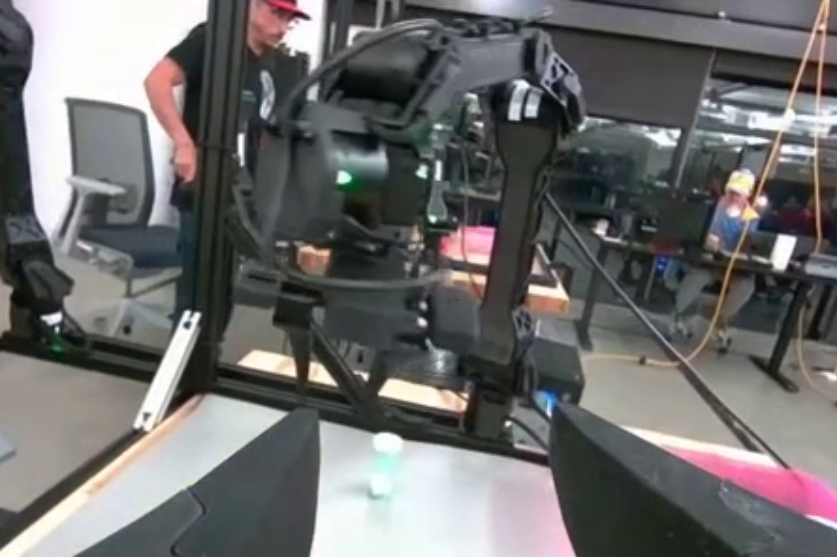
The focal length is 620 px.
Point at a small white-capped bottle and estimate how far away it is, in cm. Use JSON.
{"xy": [386, 443], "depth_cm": 66.3}
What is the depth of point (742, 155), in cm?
342.0
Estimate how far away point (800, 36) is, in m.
3.207
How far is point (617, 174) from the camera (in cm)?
347.8
